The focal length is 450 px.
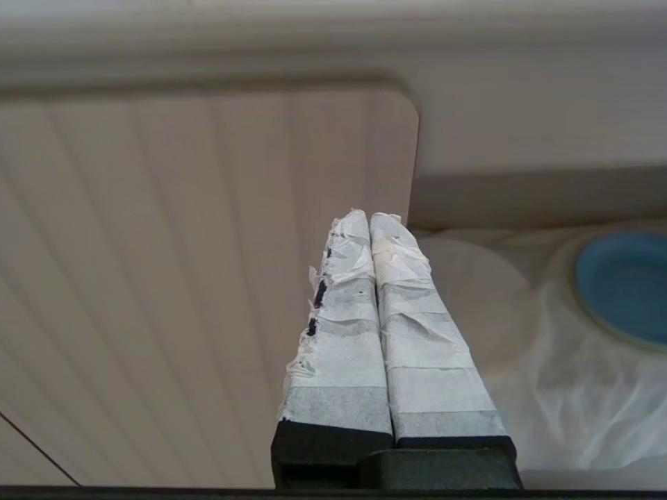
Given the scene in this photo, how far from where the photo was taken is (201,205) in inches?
11.57

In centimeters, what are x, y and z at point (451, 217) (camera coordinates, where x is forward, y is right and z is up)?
(76.6, 19.8, 5.4)

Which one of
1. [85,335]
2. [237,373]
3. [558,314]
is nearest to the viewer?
[85,335]

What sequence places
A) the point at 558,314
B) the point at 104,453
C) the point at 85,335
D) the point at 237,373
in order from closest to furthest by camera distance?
the point at 85,335 → the point at 237,373 → the point at 104,453 → the point at 558,314

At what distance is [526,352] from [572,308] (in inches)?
4.15

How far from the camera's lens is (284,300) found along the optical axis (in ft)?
1.175

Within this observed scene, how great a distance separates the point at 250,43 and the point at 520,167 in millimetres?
191

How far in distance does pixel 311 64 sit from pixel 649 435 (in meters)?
0.646

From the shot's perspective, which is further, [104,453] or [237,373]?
[104,453]

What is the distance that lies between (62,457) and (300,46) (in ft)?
1.833

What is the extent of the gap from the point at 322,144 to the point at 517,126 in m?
0.122

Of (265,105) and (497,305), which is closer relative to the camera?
(265,105)

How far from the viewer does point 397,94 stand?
0.252 metres

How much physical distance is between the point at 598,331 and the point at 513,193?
0.820 feet

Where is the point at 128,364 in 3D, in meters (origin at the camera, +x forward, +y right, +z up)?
(0.410, -0.186, -0.104)

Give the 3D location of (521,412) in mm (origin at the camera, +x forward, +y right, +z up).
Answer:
(560, 232, -201)

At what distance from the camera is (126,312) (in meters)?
0.361

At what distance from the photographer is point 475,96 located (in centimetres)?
26.5

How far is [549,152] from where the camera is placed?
0.983ft

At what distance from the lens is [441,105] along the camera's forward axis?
269 mm

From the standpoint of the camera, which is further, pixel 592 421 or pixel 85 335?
pixel 592 421

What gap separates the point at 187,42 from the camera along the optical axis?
23.2cm

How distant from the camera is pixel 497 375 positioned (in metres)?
0.552
